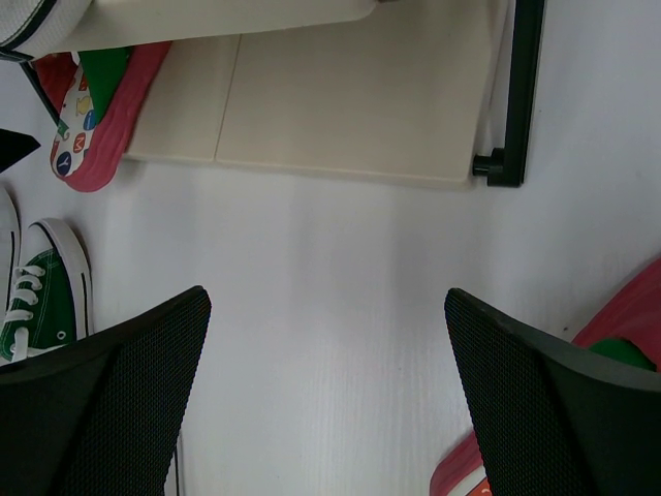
Q1. What is the depth gap between the gripper fingertips and the green sneaker at (49, 314), along the approach direction only?
a. 10.8 inches b. 21.5 inches c. 5.5 inches
A1. c

Q2. The black metal shelf post at (503, 167): nearer than 3.3 inches to the end effector's fingertips?
a. No b. Yes
A2. a

Q3. How far to the left or right of where the gripper is pointing is the green sneaker at (49, 314)?
a. left by 12.0 inches b. right by 12.0 inches
A3. a

